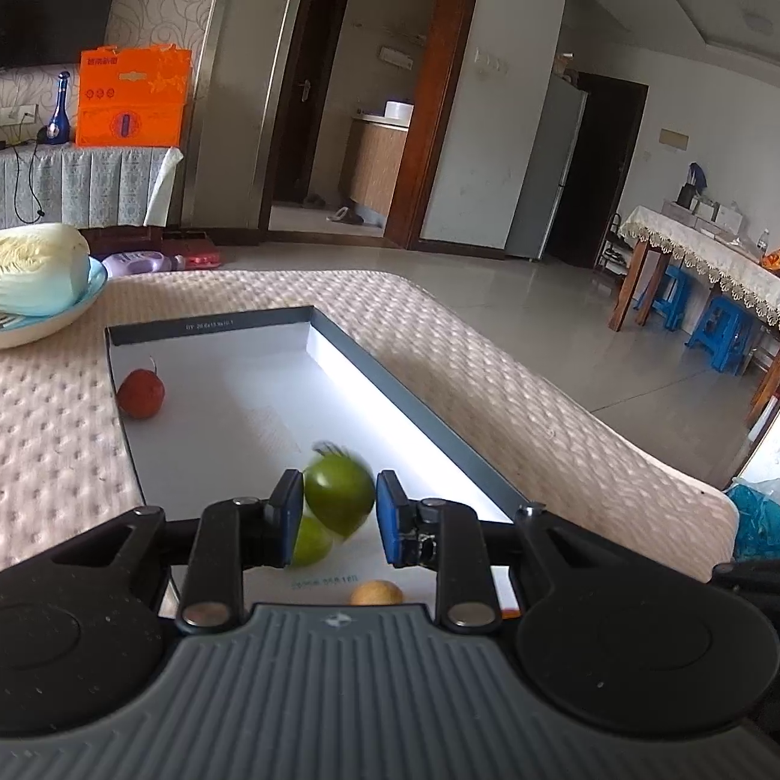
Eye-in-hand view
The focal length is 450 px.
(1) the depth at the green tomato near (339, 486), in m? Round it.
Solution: 0.14 m
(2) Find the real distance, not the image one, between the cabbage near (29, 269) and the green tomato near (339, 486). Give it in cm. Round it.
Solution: 34 cm
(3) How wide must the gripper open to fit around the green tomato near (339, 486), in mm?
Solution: 25 mm
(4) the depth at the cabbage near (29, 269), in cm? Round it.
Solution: 31 cm
